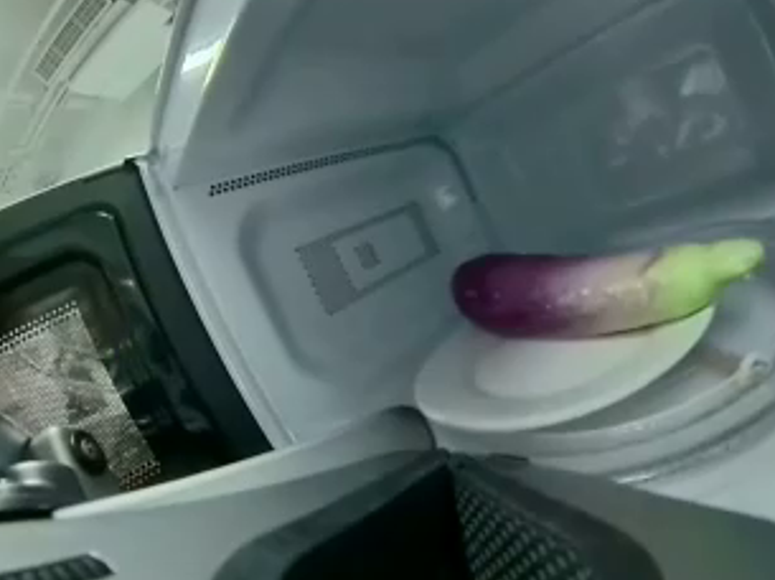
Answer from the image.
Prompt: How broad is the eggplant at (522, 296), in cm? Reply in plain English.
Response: In reality, the eggplant at (522, 296) is 3.1 cm wide.

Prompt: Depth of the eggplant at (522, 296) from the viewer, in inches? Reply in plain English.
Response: Measured from the camera, the eggplant at (522, 296) is 7.0 in away.

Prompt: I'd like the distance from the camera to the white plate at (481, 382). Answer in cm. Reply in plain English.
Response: Measured from the camera, the white plate at (481, 382) is 17.0 cm away.

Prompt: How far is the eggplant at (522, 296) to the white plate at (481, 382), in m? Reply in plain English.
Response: The distance separating the eggplant at (522, 296) and the white plate at (481, 382) is roughly 0.044 m.

